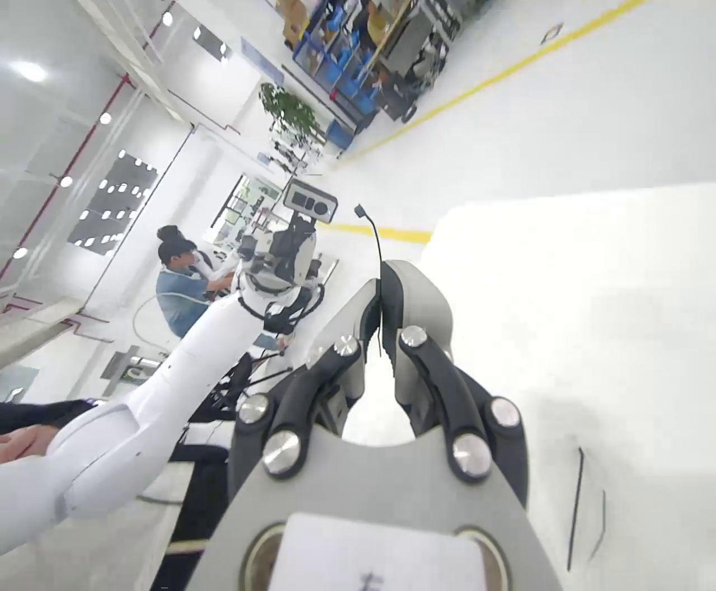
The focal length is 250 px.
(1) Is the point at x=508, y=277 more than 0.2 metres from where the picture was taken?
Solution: yes
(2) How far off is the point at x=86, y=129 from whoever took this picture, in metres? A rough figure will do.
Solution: 4.6 metres from the camera.
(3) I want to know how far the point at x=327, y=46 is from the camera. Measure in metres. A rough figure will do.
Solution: Maybe 4.0 metres.
